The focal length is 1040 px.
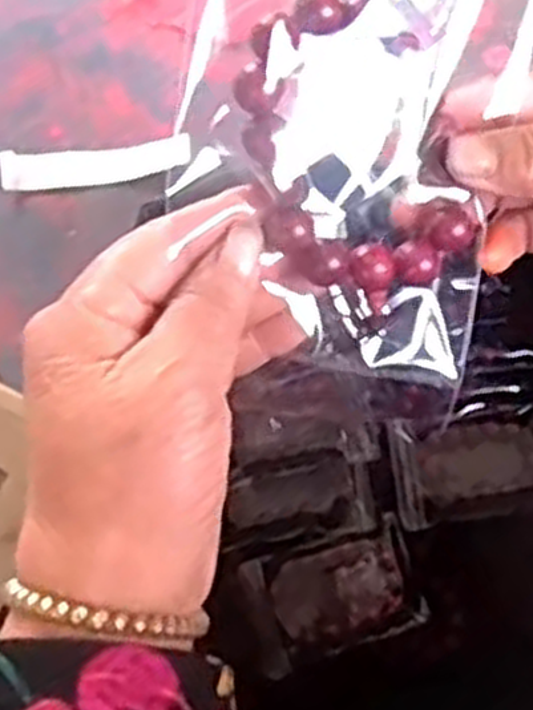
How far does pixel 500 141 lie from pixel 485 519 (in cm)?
49.6

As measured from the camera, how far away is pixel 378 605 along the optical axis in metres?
0.748

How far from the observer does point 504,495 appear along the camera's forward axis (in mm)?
758

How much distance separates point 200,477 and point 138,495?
17 millimetres

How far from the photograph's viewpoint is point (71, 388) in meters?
0.276

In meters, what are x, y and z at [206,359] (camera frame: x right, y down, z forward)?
(-0.016, 0.001, 0.283)

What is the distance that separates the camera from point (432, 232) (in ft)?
1.065

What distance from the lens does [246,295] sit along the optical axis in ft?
0.981

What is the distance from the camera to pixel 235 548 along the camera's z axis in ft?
2.542

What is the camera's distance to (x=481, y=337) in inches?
32.03

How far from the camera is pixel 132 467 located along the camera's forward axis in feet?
0.875

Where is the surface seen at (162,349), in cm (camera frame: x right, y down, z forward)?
(-2.7, -0.2, 28.0)

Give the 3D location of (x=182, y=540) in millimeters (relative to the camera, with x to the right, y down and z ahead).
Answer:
(-21, 46, 278)

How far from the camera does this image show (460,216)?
0.323 m
